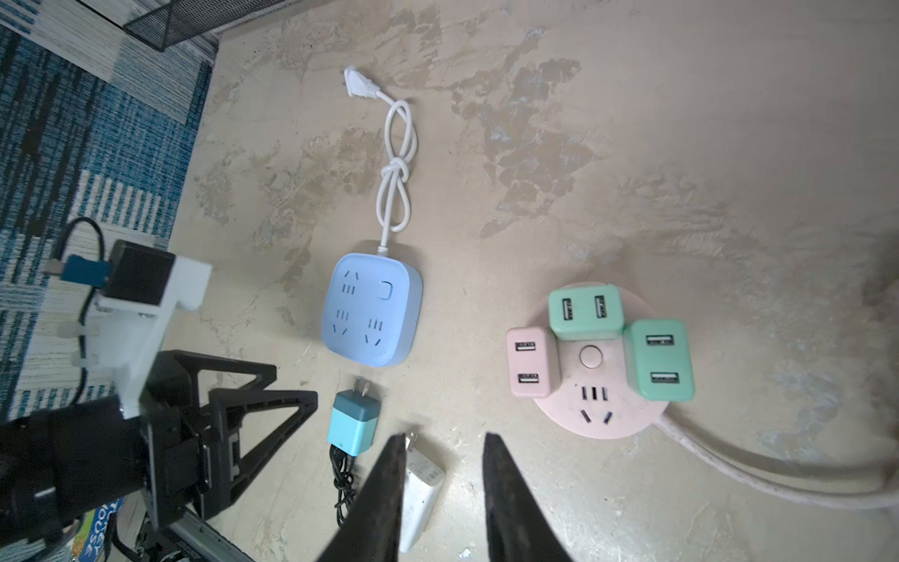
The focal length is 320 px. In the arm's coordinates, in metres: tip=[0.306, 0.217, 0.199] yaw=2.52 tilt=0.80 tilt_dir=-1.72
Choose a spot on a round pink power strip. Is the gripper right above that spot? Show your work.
Round pink power strip: at (590, 413)
Spot straight below the gripper: (535, 400)
Error right in the picture ≈ 0.036 m
Error up in the picture ≈ -0.006 m
Picture right, in the arm's axes = (cos(yaw), sin(yaw)) = (cos(2.52), sin(2.52)) = (-0.813, 0.582)
Picture up, in the arm's axes = (-sin(yaw), cos(yaw)) = (-0.582, -0.813)
Move = error right · picture right + error up · picture up = 0.036 · (-0.813, 0.582) + (-0.006) · (-0.582, -0.813) = (-0.026, 0.026) m
Goal = tip + move = (0.306, 0.217) + (-0.026, 0.026) = (0.280, 0.243) m
Distance to move = √((-0.026)² + 0.026²) = 0.037 m
Lined up (within 0.02 m)? 0.037 ≥ 0.02, so no
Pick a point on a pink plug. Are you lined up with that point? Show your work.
Pink plug: at (529, 362)
Spot straight below the gripper: (535, 400)
Error right in the picture ≈ 0.006 m
Error up in the picture ≈ 0.025 m
Picture right, in the arm's axes = (cos(yaw), sin(yaw)) = (cos(2.52), sin(2.52)) = (-0.813, 0.582)
Picture up, in the arm's axes = (-sin(yaw), cos(yaw)) = (-0.582, -0.813)
Move = error right · picture right + error up · picture up = 0.006 · (-0.813, 0.582) + 0.025 · (-0.582, -0.813) = (-0.019, -0.017) m
Goal = tip + move = (0.306, 0.217) + (-0.019, -0.017) = (0.287, 0.200) m
Distance to move = √((-0.019)² + (-0.017)²) = 0.025 m
Lined up (within 0.02 m)? 0.025 ≥ 0.02, so no
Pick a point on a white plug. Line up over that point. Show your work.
White plug: at (422, 491)
Spot straight below the gripper: (535, 400)
Error right in the picture ≈ -0.094 m
Error up in the picture ≈ -0.072 m
Picture right, in the arm's axes = (cos(yaw), sin(yaw)) = (cos(2.52), sin(2.52)) = (-0.813, 0.582)
Picture up, in the arm's axes = (-sin(yaw), cos(yaw)) = (-0.582, -0.813)
Move = error right · picture right + error up · picture up = -0.094 · (-0.813, 0.582) + (-0.072) · (-0.582, -0.813) = (0.118, 0.004) m
Goal = tip + move = (0.306, 0.217) + (0.118, 0.004) = (0.424, 0.221) m
Distance to move = √(0.118² + 0.004²) = 0.118 m
Lined up to begin with (within 0.02 m)? 0.118 ≥ 0.02, so no
